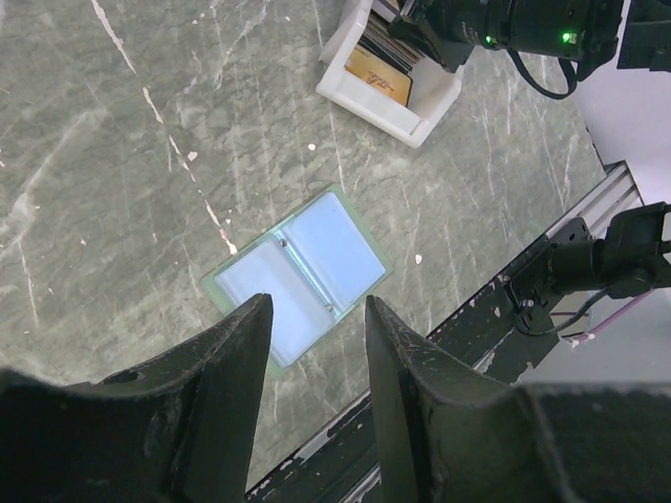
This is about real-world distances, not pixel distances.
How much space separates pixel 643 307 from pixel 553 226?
0.245 meters

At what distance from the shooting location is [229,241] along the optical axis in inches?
13.37

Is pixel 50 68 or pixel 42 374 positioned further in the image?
pixel 50 68

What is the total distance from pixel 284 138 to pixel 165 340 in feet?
0.664

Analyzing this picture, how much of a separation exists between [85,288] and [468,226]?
388mm

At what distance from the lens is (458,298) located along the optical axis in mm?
457

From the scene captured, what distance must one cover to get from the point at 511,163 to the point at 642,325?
35.9cm

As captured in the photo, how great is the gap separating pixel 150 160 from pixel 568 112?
61.0 cm

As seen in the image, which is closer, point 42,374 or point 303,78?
point 42,374

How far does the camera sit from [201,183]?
1.099ft

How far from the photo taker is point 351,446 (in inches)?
14.44

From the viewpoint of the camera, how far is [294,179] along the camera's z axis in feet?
1.237

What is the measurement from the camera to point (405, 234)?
1.419ft

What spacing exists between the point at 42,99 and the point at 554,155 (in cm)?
60.8

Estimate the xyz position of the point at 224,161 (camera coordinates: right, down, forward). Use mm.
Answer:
(-93, -78, 347)

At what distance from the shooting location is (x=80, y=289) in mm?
283

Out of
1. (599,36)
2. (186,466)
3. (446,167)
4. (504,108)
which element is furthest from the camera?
(504,108)

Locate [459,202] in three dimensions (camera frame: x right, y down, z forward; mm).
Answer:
(146, -60, 480)

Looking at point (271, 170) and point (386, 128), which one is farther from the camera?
point (386, 128)

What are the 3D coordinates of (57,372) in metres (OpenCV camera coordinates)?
(-0.184, 0.079, 0.270)

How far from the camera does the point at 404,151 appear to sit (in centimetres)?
44.8

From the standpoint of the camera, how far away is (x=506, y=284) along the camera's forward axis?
0.492m

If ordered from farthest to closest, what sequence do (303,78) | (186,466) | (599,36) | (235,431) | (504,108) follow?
(504,108)
(303,78)
(599,36)
(235,431)
(186,466)
